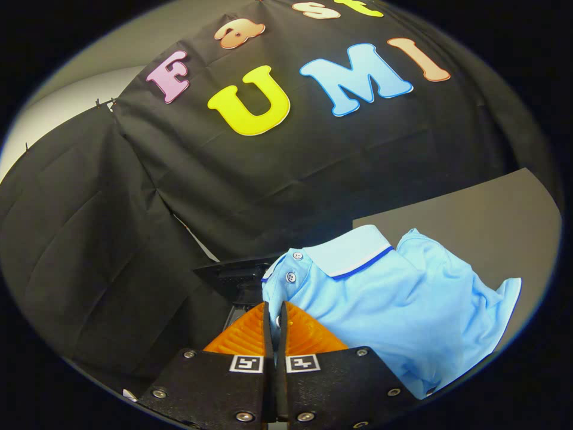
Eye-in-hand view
| farther item, the spot at <370, 116> vs the spot at <261, 323> | The spot at <370, 116> |
| true distance the spot at <236, 255> to the spot at <261, 323> | 94.0cm |
| the spot at <173, 280>/the spot at <395, 105> farther from lens | The spot at <173, 280> |
